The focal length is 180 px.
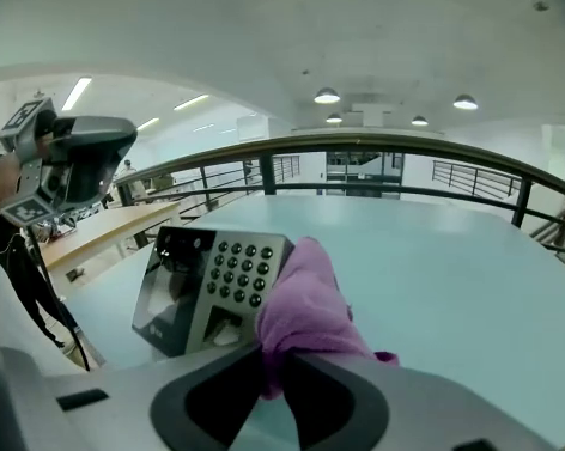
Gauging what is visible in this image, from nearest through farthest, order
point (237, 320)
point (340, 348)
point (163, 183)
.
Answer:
point (340, 348) < point (237, 320) < point (163, 183)

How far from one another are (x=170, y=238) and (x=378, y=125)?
6967mm

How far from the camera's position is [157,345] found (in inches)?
4.84

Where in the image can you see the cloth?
[302, 298]

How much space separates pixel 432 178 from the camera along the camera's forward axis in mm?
5658

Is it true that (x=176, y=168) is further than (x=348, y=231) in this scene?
Yes

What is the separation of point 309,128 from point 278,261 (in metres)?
7.320

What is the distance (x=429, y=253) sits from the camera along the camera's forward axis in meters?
0.306

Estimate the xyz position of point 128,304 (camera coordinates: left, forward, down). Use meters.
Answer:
(0.241, 0.209, 0.116)

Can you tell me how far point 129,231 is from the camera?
741 mm

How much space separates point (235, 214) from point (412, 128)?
23.997 feet

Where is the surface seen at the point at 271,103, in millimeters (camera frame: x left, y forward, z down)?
(254, 4241, -3110)

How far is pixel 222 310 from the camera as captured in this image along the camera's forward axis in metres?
0.120

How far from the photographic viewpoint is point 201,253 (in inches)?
5.83

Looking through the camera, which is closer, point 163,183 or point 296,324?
point 296,324

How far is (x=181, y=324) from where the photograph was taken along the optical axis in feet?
0.409

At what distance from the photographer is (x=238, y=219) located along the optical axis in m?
0.551

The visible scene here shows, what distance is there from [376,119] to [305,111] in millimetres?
2267
